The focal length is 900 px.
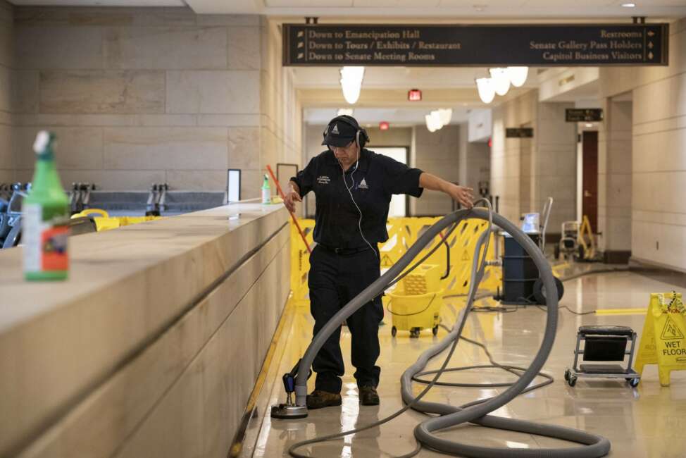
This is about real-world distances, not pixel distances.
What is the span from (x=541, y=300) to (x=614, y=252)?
257 inches

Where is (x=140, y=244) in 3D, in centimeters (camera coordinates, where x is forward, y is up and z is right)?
(296, -5, -66)

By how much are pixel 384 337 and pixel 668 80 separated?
23.4ft

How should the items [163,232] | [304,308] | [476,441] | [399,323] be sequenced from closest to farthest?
[163,232], [476,441], [399,323], [304,308]

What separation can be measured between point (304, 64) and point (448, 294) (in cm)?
351

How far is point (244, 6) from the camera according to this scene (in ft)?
37.2

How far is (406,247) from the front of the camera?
12.1 meters

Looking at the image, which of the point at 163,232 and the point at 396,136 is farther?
the point at 396,136

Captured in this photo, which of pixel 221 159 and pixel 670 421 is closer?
pixel 670 421

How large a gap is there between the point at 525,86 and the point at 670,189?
9481 mm

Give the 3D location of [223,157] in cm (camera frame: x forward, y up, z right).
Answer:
(1209, 96, -160)

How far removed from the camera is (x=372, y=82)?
20.5m

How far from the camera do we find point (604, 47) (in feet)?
38.5

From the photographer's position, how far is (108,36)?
11.9 metres

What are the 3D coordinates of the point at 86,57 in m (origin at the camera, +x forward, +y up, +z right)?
(11.86, 2.26, -3.37)

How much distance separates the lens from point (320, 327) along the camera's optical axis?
5488 mm

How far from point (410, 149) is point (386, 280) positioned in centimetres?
3745

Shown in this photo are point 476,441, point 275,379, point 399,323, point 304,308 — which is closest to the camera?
point 476,441

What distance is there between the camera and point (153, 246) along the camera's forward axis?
9.53 ft

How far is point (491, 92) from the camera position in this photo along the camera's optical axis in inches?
625

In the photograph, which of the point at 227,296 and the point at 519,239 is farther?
the point at 519,239

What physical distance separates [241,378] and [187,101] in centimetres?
797

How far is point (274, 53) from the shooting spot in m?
13.6
